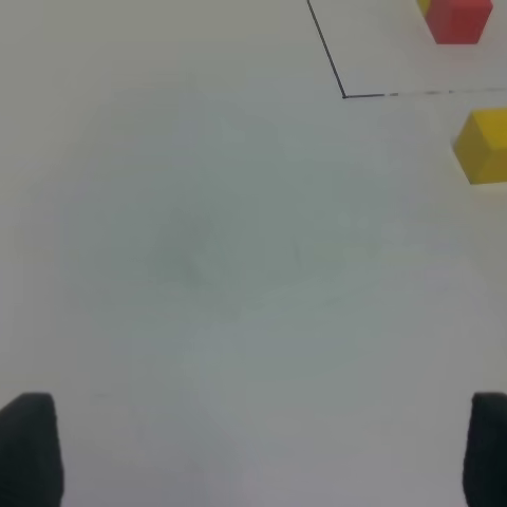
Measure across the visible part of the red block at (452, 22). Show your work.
True span ≈ 5.4 cm
Opposite edges: (427, 22), (486, 22)
Apparent span = 486 − 427 = 59 px
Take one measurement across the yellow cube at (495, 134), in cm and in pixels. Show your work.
True span ≈ 5.5 cm
Opposite edges: (494, 108), (499, 182)
Apparent span = √((499 − 494)² + (182 − 108)²) = 74 px
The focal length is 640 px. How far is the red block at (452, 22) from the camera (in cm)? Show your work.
Distance from the camera = focal length × true span / apparent span = 640 × 5.4 / 59 = 58.6 cm
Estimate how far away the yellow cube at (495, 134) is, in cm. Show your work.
Distance from the camera = focal length × true span / apparent span = 640 × 5.5 / 74 = 47.6 cm
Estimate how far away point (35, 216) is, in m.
0.437
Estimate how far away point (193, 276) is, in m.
0.416
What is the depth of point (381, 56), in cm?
57.6
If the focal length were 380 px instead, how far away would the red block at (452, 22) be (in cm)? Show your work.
Distance from the camera = focal length × true span / apparent span = 380 × 5.4 / 59 = 34.8 cm
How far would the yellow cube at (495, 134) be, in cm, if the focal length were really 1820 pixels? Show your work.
Distance from the camera = focal length × true span / apparent span = 1820 × 5.5 / 74 = 135.3 cm
